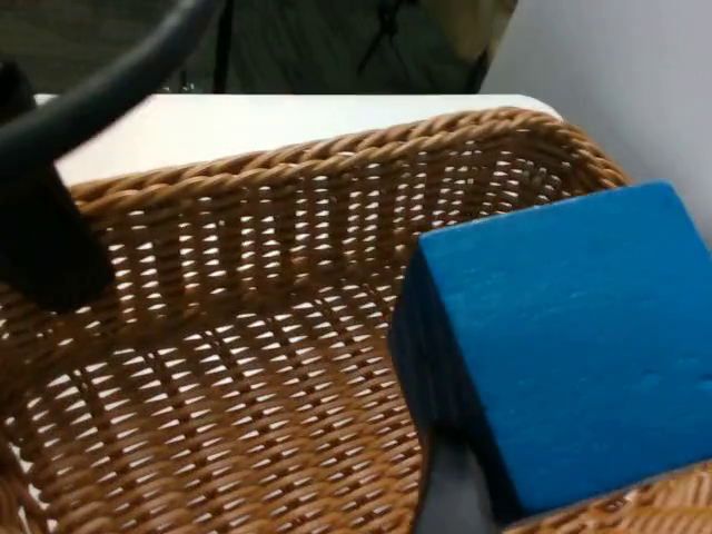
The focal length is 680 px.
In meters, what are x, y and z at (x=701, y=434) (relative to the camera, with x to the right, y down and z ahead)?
(0.057, 0.024, 0.112)

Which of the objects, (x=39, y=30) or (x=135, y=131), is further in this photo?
(x=39, y=30)

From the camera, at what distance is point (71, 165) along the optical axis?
18.83 inches

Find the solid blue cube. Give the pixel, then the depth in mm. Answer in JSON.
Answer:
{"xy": [556, 333], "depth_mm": 116}

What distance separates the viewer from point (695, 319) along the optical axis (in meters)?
0.120

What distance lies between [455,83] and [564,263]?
2.085 meters

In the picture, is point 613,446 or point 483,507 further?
point 613,446

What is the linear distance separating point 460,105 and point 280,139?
0.643 feet

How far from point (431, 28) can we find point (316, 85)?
565 millimetres

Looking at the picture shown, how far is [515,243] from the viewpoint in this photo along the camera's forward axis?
0.398 ft

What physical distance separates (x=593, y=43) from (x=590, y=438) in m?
0.741

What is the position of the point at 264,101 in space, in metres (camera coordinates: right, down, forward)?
(-0.077, -0.157, 0.577)

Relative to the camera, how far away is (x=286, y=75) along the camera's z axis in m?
1.911

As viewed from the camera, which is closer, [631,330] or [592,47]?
[631,330]

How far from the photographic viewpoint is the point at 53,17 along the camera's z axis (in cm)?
179.7

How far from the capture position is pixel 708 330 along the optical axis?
0.119 metres

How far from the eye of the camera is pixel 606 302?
11.9cm

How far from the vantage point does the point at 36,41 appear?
1719 mm
